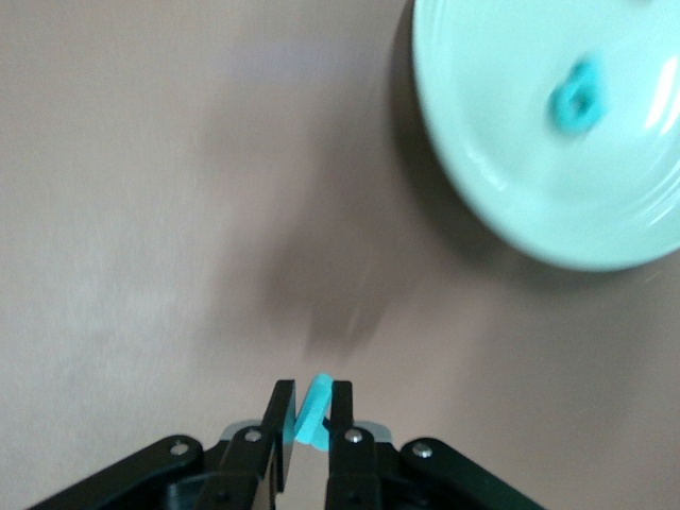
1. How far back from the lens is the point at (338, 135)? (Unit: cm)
18.9
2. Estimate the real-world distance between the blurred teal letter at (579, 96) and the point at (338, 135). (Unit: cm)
11.9
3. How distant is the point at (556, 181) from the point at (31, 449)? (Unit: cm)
28.0
